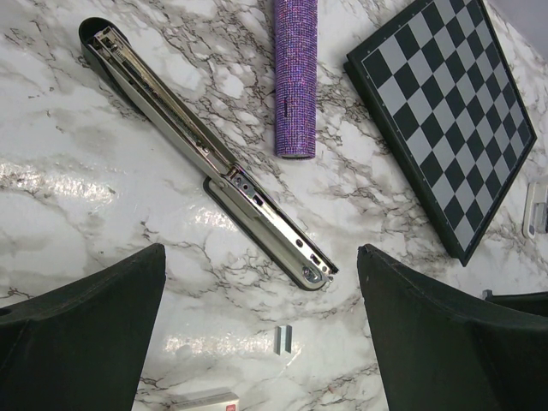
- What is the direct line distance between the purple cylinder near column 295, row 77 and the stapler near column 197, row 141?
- 11.0 centimetres
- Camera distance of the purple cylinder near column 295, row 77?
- 30.1 centimetres
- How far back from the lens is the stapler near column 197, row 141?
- 26.2 centimetres
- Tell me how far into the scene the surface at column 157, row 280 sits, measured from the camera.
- 13.9 centimetres
